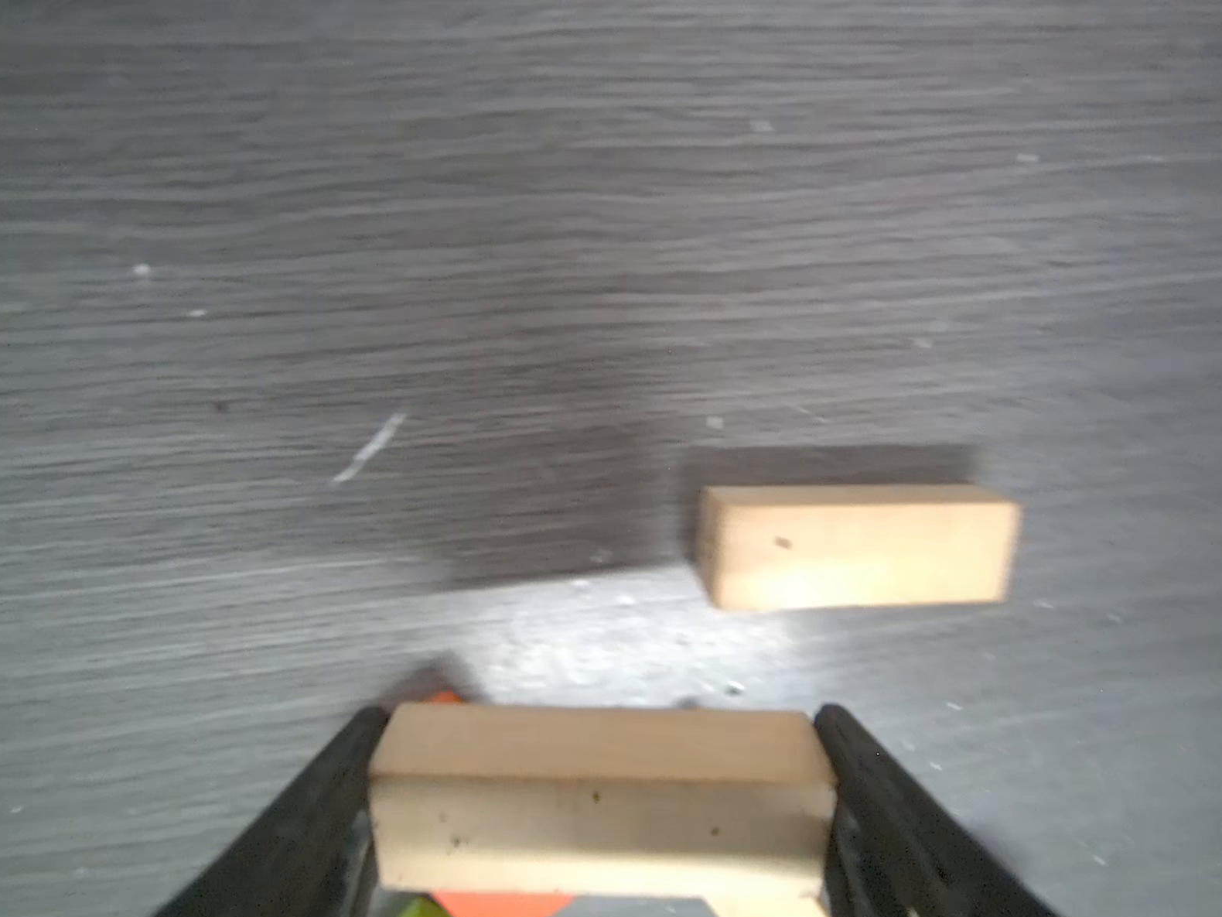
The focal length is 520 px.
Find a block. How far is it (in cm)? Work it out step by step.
Location: (517, 798)
Endpoints: (370, 796), (833, 806)
Apparent span = sqrt((833 - 370)^2 + (806 - 796)^2) = 463 px
True span: about 6.2 cm
Distance from the camera = focal length * true span / apparent span = 520 * 6.2 / 463 = 7.0 cm
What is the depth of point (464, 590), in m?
0.13
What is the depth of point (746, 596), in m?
0.12
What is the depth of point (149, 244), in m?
0.11
